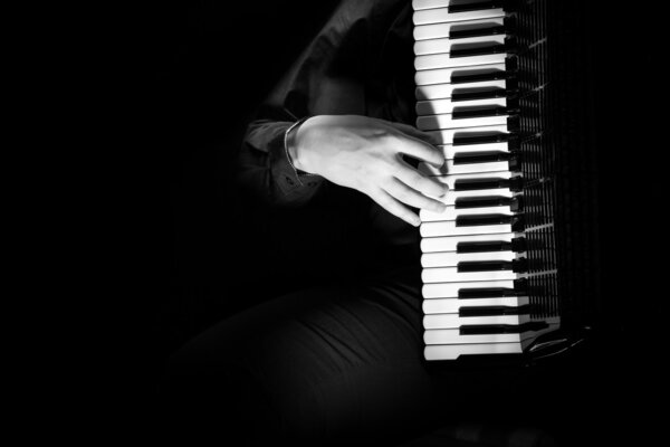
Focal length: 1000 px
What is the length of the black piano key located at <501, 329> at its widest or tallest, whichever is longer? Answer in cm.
Approx. 10.6 cm

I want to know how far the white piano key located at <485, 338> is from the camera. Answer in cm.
Approx. 119.2 cm

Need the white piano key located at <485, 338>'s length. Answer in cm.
Approx. 16.3 cm

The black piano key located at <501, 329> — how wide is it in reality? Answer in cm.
Approx. 1.1 cm

